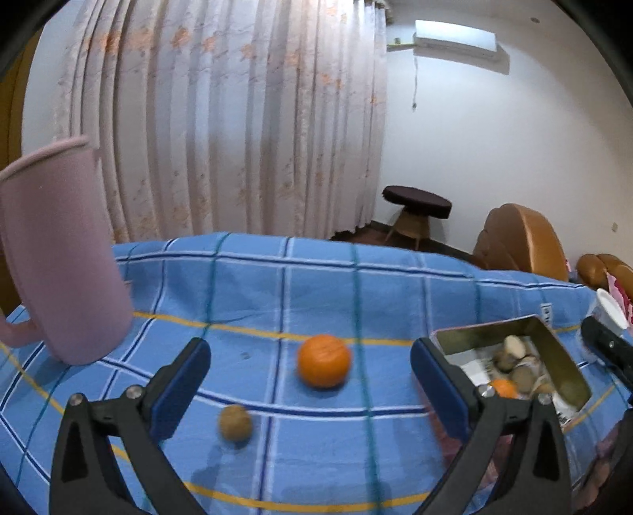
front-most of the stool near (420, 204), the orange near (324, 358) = orange
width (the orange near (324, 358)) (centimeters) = 4
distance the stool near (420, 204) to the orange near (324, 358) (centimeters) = 183
